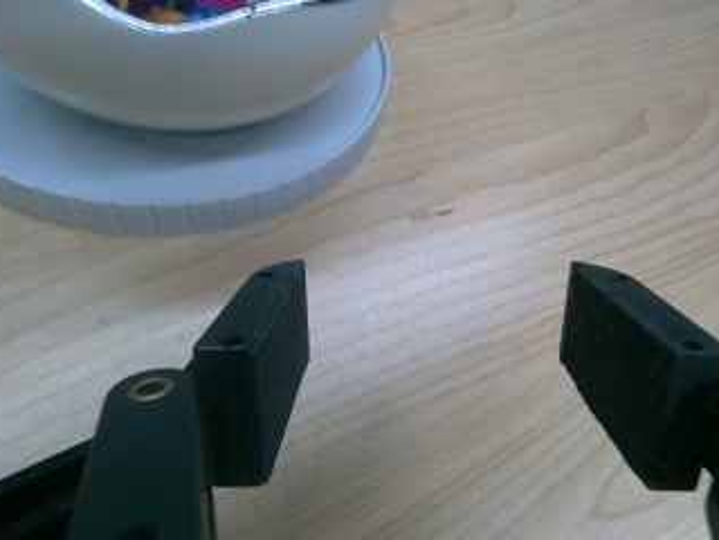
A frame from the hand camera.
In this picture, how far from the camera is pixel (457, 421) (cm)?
14.1 centimetres
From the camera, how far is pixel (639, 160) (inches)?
8.5 inches
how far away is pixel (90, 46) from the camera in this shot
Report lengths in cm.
10.7 centimetres
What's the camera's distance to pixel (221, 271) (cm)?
15.5 centimetres
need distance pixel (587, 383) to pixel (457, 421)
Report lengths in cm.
5.9 centimetres
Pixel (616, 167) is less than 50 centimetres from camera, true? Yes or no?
Yes
